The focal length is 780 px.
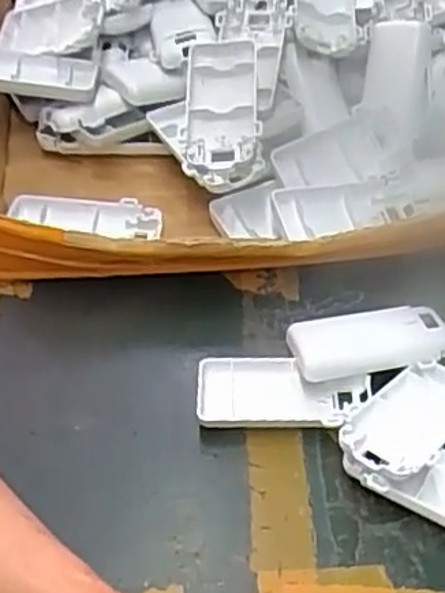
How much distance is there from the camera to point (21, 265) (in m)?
0.48

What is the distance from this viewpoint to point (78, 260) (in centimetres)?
47.0

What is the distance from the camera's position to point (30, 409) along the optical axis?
0.44 m

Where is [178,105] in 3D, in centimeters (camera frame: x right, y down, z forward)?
(-2.9, -12.9, 54.6)

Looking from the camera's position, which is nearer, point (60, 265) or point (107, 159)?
point (60, 265)

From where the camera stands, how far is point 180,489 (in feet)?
1.33

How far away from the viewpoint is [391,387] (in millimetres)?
421

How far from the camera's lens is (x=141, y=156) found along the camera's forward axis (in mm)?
551

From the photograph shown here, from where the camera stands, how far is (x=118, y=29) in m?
0.56

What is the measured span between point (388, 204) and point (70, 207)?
206mm

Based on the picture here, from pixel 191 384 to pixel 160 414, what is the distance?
0.03m

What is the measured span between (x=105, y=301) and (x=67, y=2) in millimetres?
215

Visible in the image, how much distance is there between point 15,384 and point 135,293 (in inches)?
3.67

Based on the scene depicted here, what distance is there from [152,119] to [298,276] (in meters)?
0.15

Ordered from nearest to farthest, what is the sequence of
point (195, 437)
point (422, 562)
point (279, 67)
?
point (422, 562) → point (195, 437) → point (279, 67)

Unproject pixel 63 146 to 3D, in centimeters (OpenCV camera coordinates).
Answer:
(-10.7, -10.1, 54.7)

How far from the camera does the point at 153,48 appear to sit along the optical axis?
56.4 centimetres

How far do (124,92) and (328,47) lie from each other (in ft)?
0.47

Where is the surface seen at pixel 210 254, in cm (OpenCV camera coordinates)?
(-0.6, -2.4, 46.0)

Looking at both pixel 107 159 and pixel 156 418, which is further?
pixel 107 159

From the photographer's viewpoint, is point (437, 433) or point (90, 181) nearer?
point (437, 433)

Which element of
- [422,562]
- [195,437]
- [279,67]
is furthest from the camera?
[279,67]

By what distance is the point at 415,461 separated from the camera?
37.4 centimetres
